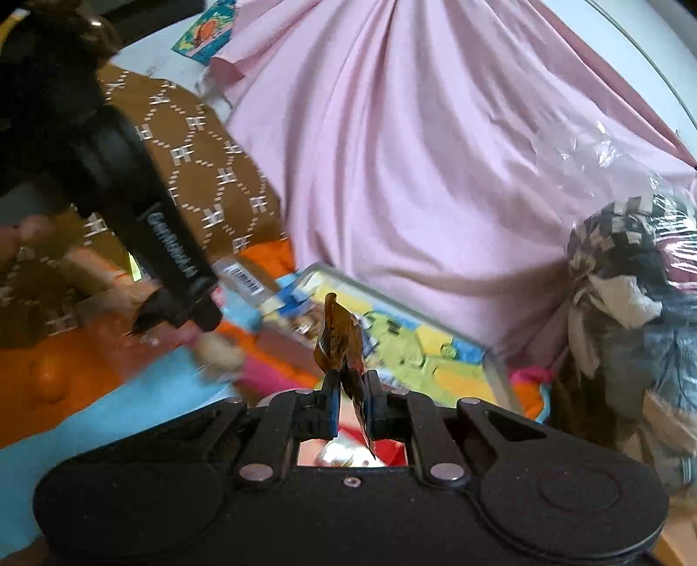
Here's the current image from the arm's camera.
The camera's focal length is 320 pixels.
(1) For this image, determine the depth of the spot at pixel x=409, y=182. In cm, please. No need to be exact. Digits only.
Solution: 54
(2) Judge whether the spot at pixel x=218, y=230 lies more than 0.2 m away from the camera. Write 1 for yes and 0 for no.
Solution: 1
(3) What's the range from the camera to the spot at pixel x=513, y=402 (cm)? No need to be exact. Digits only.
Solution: 41
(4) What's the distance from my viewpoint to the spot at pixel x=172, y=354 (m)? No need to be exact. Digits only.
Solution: 0.26
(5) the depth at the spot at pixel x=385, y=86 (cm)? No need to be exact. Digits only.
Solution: 52
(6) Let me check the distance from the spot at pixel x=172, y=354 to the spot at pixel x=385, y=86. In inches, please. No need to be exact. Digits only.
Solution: 22
